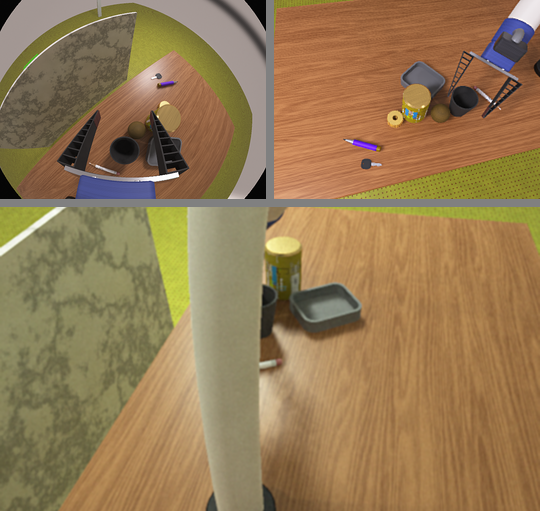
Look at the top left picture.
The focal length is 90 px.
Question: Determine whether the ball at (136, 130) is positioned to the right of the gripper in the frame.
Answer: yes

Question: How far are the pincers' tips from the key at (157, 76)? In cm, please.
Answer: ~29.2 cm

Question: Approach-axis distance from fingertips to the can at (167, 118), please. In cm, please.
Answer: ~4.3 cm

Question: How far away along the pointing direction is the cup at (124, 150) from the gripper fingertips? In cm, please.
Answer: ~2.9 cm

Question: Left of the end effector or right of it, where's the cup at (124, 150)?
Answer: left

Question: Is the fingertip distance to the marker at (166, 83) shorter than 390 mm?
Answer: yes

